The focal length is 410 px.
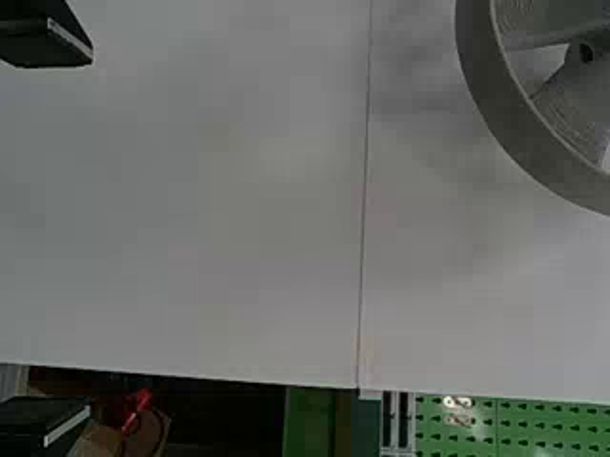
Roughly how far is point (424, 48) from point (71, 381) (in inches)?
31.27

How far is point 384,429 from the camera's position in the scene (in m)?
1.031

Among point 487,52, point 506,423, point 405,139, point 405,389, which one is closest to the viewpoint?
point 487,52

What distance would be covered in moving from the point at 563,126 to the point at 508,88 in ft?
0.209

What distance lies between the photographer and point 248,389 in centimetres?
129.8

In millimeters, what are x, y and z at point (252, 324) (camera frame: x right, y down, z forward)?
(-48, 88, 376)

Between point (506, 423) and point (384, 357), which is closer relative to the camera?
point (384, 357)

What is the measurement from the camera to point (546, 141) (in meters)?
0.281

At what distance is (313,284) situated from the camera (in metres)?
0.384

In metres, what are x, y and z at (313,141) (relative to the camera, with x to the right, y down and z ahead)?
(0.008, -0.086, 0.411)

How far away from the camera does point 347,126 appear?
1.360 ft

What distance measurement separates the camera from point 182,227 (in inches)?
15.53

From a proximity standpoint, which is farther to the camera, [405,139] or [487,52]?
[405,139]

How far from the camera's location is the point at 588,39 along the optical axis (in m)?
0.320

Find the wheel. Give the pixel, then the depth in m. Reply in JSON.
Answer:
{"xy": [511, 105], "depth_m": 0.285}

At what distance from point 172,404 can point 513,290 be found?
1.200 meters

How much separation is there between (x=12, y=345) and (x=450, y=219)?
42.7 centimetres

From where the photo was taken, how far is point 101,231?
394 millimetres
